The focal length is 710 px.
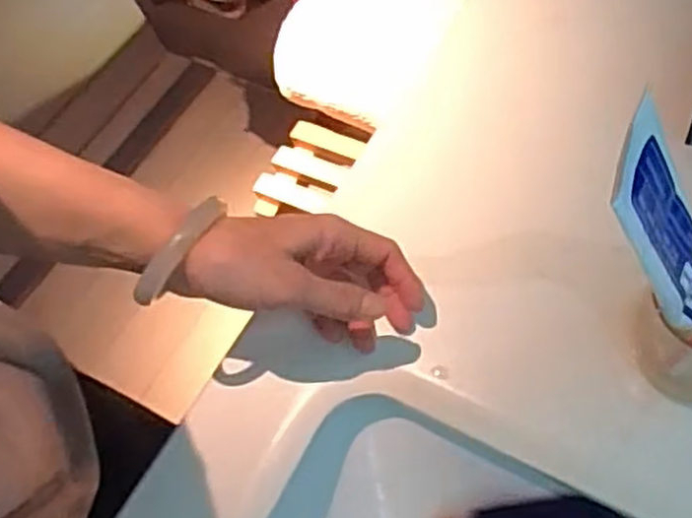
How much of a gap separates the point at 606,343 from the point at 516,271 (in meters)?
0.076

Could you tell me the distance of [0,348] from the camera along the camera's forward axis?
1.963 ft

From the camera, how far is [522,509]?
0.466 m

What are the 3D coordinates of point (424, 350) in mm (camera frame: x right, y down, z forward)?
(53, 56, 474)

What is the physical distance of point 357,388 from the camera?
1.556ft

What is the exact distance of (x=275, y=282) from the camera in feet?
1.340

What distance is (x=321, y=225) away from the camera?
434 mm

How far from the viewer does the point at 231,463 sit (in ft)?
1.577

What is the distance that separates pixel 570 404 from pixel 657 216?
175 mm

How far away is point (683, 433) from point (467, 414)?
0.425 ft

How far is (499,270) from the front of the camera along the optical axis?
0.486 meters

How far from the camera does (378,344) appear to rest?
18.78 inches

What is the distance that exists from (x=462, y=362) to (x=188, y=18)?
145.1cm

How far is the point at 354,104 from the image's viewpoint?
89.1cm

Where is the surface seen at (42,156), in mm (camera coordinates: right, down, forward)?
(-147, -56, 406)

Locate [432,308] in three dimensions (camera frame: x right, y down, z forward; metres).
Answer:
(0.059, 0.031, 0.476)

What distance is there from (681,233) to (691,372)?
0.126 m
